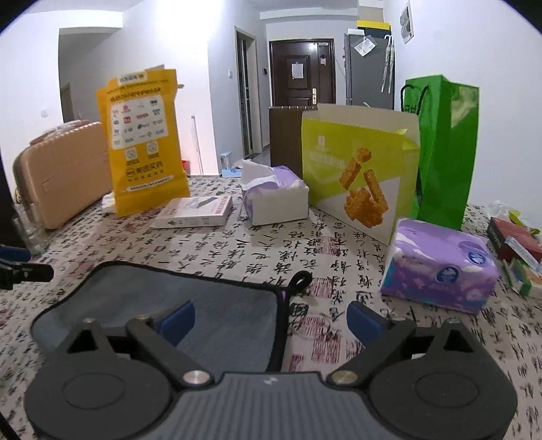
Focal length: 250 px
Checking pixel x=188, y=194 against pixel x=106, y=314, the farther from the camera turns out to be pixel x=188, y=194.
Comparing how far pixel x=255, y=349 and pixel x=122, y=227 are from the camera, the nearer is pixel x=255, y=349.
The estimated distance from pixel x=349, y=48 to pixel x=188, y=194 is 110 inches.
